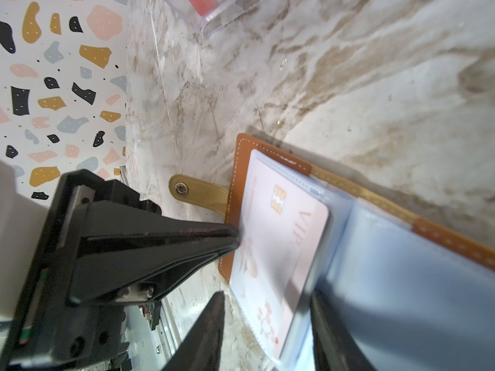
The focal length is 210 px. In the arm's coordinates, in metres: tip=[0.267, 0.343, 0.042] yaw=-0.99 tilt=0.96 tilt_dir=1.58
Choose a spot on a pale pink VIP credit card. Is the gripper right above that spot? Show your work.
Pale pink VIP credit card: pixel (282, 215)
Spot straight below the gripper: (280, 294)
Offset right in the image ≈ 0.003 m
Offset up in the image ≈ 0.036 m
Image right, in the arm's axes = (cos(yaw), sin(yaw)) = (cos(-0.99), sin(-0.99)) = (0.549, -0.836)
Image up, in the arm's axes = (-sin(yaw), cos(yaw)) = (0.836, 0.549)
Move = offset right × image right + offset up × image up = 0.003 × (0.549, -0.836) + 0.036 × (0.836, 0.549) = (0.032, 0.017) m
Goal = tip + move = (0.267, 0.343) + (0.032, 0.017) = (0.299, 0.360) m
Length of the move = √(0.032² + 0.017²) = 0.036 m
Lined up (within 0.02 m)? 0.036 ≥ 0.02, so no
